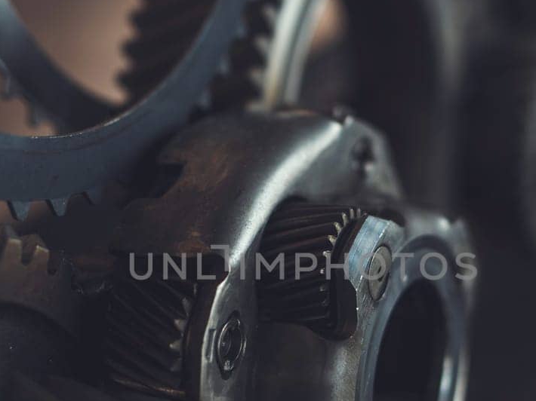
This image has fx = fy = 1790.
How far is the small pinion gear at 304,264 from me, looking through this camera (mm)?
Around 389 mm
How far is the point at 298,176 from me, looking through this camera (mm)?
Around 404 mm
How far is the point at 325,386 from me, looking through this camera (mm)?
Around 388 mm
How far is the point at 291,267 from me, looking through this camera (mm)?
Around 390 mm
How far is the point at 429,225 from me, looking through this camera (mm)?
Around 411 mm
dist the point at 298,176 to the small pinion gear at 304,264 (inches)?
Around 1.0 in
